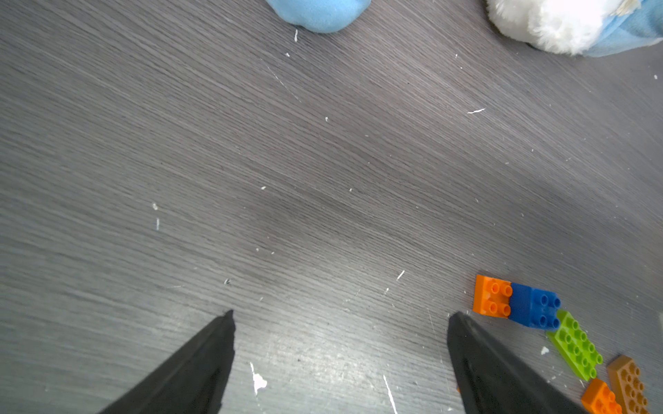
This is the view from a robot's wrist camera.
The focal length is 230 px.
Looking at the image, is the green brick at (x=576, y=348) situated on the gripper's left or right? Answer in JSON. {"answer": "right"}
Sideways distance, fingertips to the orange brick at (x=493, y=291), in centimeters? Answer in JSON. Positive means right. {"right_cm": 14.4}
Depth estimate for the small blue brick at (x=535, y=305), please. Report lengths in centimeters. Answer in JSON. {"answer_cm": 19.9}
Would the gripper still be short of the orange brick at (x=493, y=291) after advancing 5 cm in the direction it points? Answer in JSON. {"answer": true}
Relative to the claw's center line in the wrist camera, how far up or down is the green brick at (x=576, y=348), in centimeters? Answer in JSON. Positive means down. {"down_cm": 14.4}
Would a 11 cm advance of the TCP along its approach vector fall short of the green brick at (x=576, y=348)? Answer in JSON. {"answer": false}
Sideways, where's the small blue brick at (x=535, y=305) compared to the fingertips, in centimeters? Answer in JSON. Positive means right. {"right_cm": 17.2}
